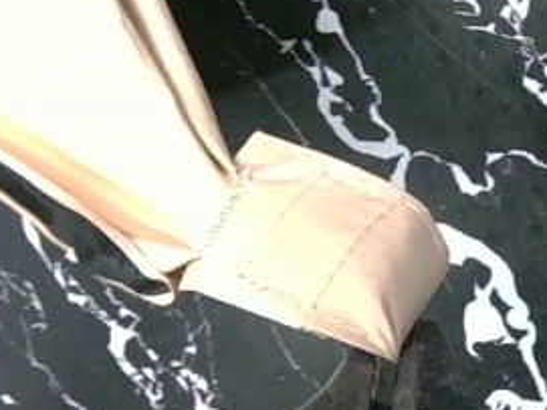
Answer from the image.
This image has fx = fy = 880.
Which is the more distant of point (271,346) and point (525,15)?
Answer:
point (271,346)
Which is nearer to the camera, would you say: point (513,202) or point (35,344)?
Answer:
point (513,202)
depth of point (247,358)
[centimetres] Digits only.
Answer:
30.4
Say which is more distant from the camera: point (505,164) or point (388,320).
Answer:
point (505,164)
Give an estimate of the distance between point (525,15) and point (247,358). [centimetres] Digits only.
Answer:
15.2
